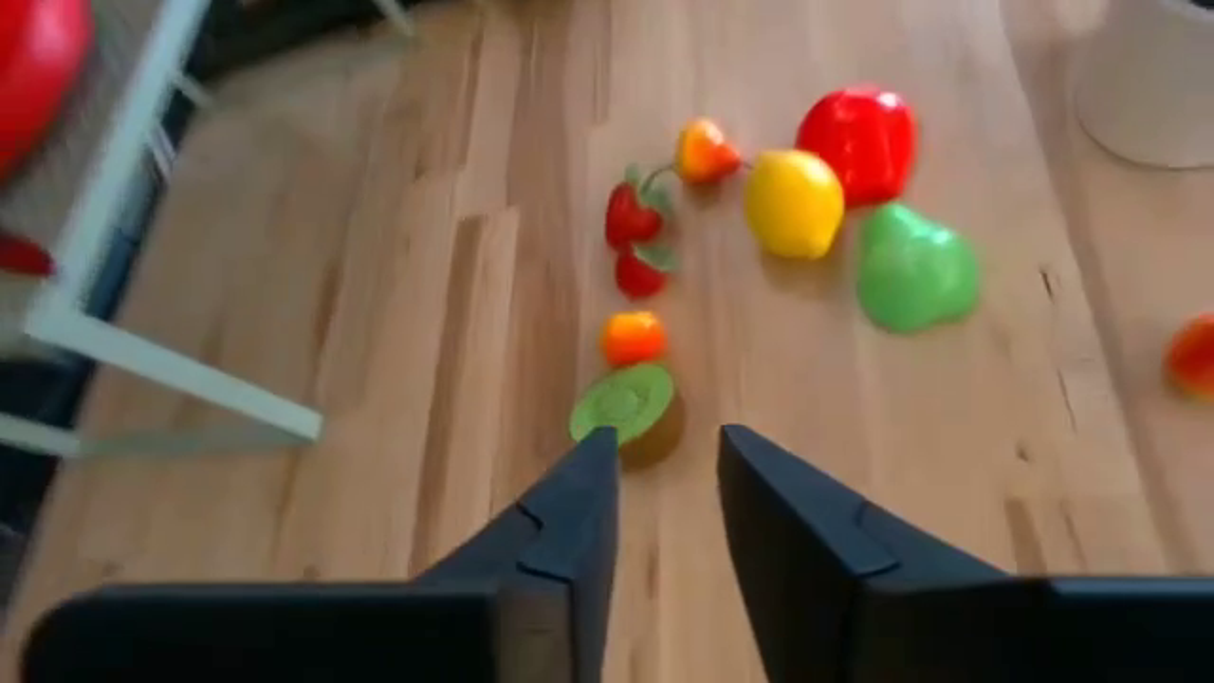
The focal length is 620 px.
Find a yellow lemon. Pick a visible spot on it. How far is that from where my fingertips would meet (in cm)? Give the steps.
Where the fingertips would meet: at (678, 446), depth ≈ 10.9 cm
Yellow lemon: at (793, 190), depth ≈ 26.9 cm
Forward = object depth - fingertip depth = 26.9 - 10.9 = 16.0 cm
Right of the fingertips ≈ 6.6 cm
Down from the fingertips ≈ -8.5 cm
Total distance = sqrt(forward^2 + right^2 + down^2) = sqrt(16.0^2 + 6.6^2 + (-8.5)^2) = 19.3 cm
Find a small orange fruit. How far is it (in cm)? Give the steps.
Position in the image: (634, 332)
Edges: (602, 343), (662, 332)
Span in the image = sqrt((662 - 602)^2 + (343 - 332)^2) = 61 px
Real span ≈ 2.8 cm
Distance = focal length * real span / span in the image = 620 * 2.8 / 61 = 28.5 cm
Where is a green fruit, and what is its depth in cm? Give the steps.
Position in the image: (917, 287)
Edges: (915, 330), (923, 216)
Span in the image = sqrt((923 - 915)^2 + (330 - 216)^2) = 114 px
Real span ≈ 4.9 cm
Distance = focal length * real span / span in the image = 620 * 4.9 / 114 = 26.6 cm
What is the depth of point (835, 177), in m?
0.271
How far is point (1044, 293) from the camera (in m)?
0.251
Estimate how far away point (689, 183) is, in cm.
32.2
